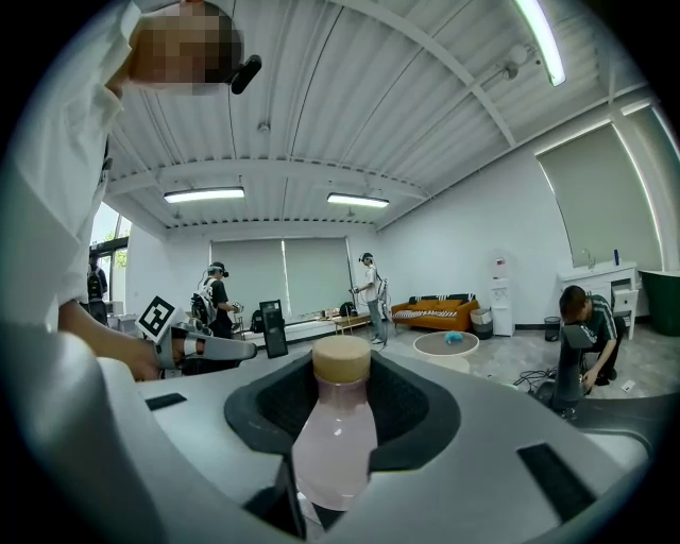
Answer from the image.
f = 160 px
| pixel (215,240) distance from lens (metres) | 3.15 |
| camera-to-pixel (292,303) distance (metres) | 3.83 |
| farthest of pixel (332,303) and pixel (406,173) | pixel (332,303) |
